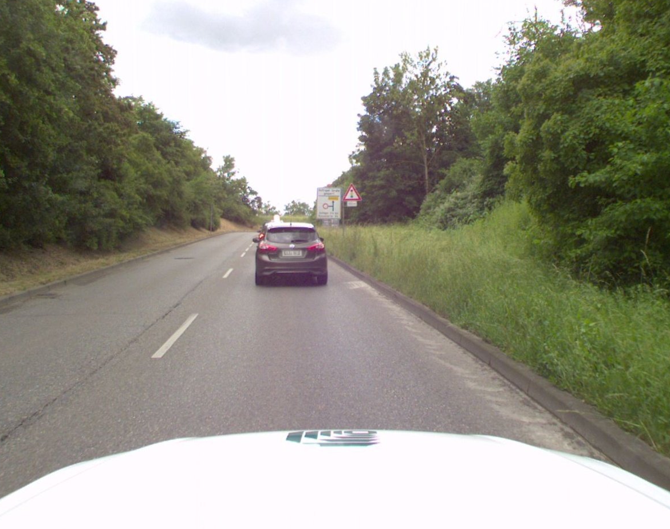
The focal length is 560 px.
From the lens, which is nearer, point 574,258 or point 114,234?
point 574,258

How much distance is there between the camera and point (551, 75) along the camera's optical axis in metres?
8.18

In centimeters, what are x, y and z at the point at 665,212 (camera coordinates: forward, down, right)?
(698, -66, 412)

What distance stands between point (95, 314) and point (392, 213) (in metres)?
35.3

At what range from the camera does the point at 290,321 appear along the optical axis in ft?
28.3

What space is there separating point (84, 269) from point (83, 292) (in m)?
4.16

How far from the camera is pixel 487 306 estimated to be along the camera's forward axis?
6.92 meters

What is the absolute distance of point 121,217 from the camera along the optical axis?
21742 mm

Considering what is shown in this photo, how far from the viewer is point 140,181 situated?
2638 cm

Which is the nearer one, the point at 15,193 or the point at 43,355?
the point at 43,355

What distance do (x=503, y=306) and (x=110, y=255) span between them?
741 inches

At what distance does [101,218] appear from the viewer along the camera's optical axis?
67.5ft

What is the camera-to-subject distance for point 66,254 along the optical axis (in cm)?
1882

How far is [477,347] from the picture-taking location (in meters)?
6.41

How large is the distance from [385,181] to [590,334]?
37538mm

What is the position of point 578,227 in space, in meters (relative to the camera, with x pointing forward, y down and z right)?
(8.77, -0.60, 3.81)

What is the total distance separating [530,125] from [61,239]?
54.9 feet

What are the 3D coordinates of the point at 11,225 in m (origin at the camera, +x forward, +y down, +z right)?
(15.74, -1.12, -9.29)

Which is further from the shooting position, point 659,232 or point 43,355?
point 659,232

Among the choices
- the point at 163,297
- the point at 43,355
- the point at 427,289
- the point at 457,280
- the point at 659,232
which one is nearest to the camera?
the point at 43,355

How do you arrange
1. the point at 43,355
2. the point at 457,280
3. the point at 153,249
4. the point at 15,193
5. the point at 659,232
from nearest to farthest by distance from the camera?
the point at 43,355
the point at 659,232
the point at 457,280
the point at 15,193
the point at 153,249

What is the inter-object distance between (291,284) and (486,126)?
17651mm

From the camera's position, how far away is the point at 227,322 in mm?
8571
